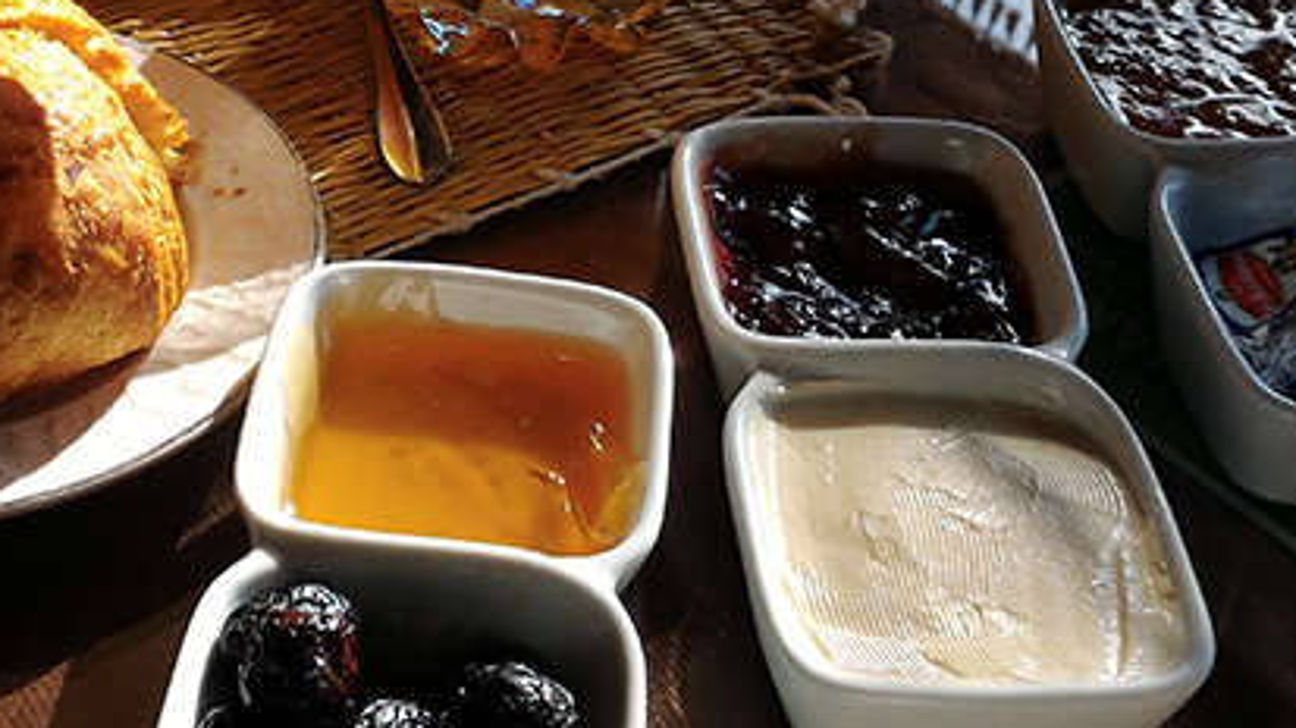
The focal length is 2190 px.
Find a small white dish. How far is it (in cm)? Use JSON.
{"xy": [902, 616], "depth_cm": 37.2}
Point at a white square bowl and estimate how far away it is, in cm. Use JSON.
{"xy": [952, 707], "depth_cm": 35.6}
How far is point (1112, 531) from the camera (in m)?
0.383
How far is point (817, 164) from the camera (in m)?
0.461
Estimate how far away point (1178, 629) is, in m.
0.366
